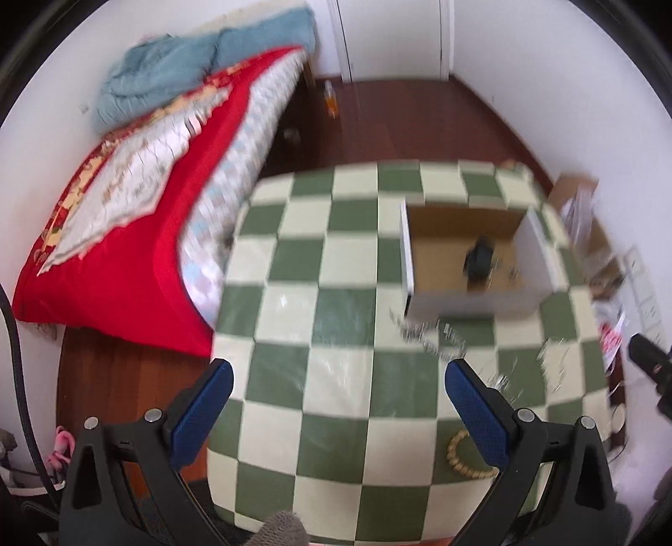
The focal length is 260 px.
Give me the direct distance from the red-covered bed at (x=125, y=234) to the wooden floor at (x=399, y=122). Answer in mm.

Close to 1422 millimetres.

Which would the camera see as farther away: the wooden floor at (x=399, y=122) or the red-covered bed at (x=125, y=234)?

The wooden floor.

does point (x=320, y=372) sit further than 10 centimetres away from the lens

yes

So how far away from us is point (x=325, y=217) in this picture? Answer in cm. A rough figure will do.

Its depth is about 38 centimetres.

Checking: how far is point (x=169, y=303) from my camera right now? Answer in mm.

It's 382 millimetres away.

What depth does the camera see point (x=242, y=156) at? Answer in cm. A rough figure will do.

Close to 51 centimetres.

